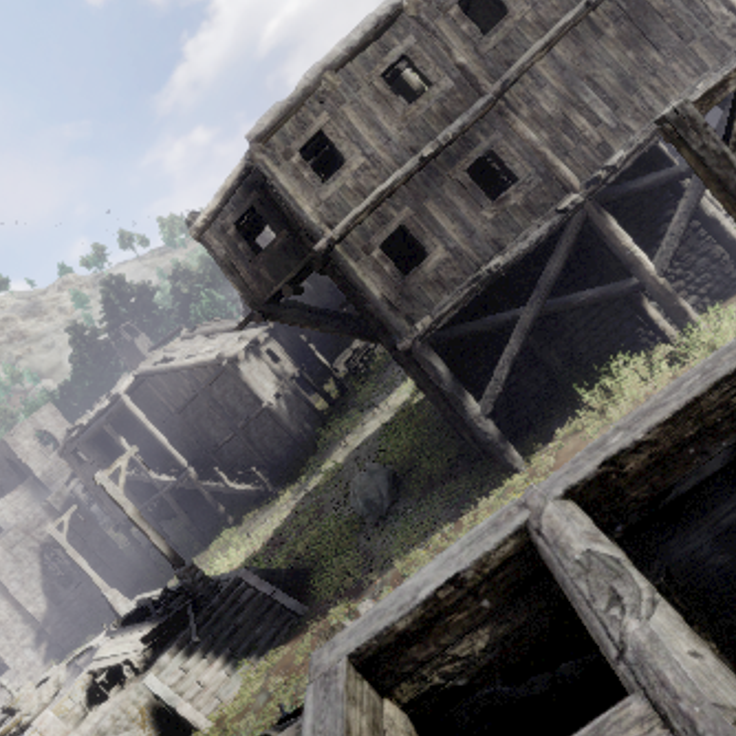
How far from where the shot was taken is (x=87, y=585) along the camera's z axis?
133 ft

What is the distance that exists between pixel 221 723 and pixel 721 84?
50.2 feet

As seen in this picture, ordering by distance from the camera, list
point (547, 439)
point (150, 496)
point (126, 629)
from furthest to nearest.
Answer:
1. point (150, 496)
2. point (126, 629)
3. point (547, 439)

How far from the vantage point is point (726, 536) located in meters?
8.88

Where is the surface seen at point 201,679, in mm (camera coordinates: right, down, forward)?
(-4172, 7744, 16879)

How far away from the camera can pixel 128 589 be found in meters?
41.6

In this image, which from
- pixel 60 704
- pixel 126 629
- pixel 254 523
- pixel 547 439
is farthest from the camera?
pixel 254 523

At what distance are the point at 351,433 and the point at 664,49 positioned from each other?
66.4ft

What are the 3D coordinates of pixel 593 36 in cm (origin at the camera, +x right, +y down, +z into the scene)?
(454, -684, 1555)

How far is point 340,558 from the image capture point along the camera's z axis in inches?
771

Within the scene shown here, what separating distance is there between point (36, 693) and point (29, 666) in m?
20.7

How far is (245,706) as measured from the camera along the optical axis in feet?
51.1

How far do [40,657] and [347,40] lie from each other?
37.5 m

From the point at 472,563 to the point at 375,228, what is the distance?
37.9 ft

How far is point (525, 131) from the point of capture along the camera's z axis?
51.2 ft

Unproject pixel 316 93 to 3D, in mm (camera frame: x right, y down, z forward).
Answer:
(-1218, -5974, 15546)

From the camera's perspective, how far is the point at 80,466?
38.4 meters

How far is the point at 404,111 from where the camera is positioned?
15532 mm

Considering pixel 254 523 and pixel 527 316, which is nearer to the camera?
pixel 527 316

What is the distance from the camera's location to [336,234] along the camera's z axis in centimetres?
1533

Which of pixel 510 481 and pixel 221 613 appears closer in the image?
pixel 510 481

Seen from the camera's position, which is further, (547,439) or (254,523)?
(254,523)

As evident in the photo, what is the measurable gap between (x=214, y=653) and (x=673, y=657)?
54.3 ft
